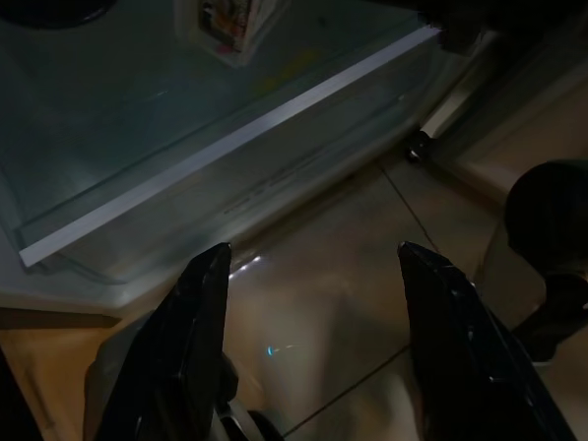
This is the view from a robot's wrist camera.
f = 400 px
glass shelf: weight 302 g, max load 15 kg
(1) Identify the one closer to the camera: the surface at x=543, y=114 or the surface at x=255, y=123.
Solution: the surface at x=255, y=123
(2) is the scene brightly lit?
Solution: no, it's quite dark
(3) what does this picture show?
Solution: a dim view past two dark gripper fingers of what looks like an open fridge with a glassy shelf and a clear bin, above a shiny tiled floor.
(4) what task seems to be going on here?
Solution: the gripper seems to be reaching towards an open fridge, though it isn't holding anything yet.
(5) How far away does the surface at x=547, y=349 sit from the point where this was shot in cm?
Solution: 44.9 centimeters
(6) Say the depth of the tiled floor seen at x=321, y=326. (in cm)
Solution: 69.1 centimeters
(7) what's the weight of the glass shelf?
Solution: 302 g
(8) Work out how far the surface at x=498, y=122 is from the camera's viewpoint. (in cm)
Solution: 55.1 centimeters
